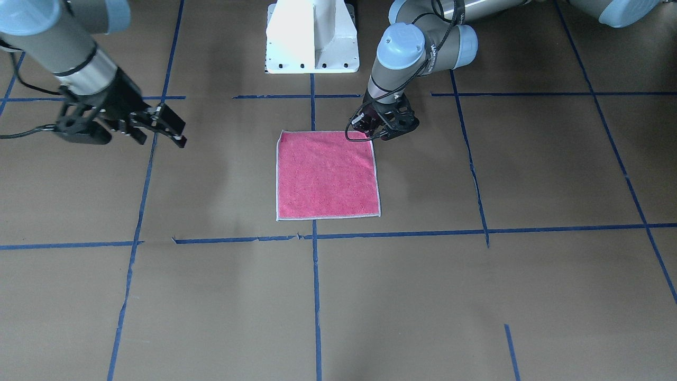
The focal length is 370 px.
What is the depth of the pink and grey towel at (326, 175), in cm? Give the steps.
Opposite edges: (276, 175), (377, 175)
True span ≈ 24.9 cm
Span in pixels = 377 - 276 = 101 px
Distance from the camera = focal length × true span / span in pixels = 370 × 24.9 / 101 = 91.2 cm
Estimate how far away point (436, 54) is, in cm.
66.1
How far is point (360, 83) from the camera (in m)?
1.020
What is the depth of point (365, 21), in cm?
112.1
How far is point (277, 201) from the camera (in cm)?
86.7
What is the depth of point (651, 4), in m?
0.710
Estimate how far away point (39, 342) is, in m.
0.724
